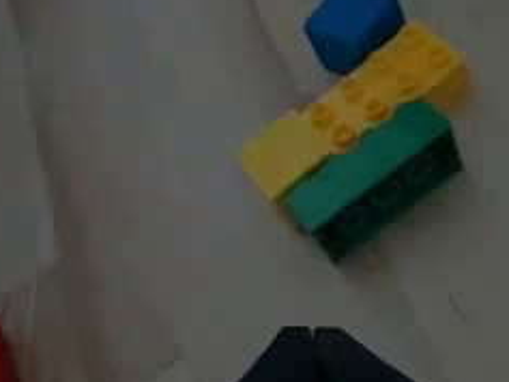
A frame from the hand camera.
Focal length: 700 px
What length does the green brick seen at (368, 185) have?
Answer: ~2.5 inches
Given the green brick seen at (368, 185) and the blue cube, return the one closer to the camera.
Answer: the green brick
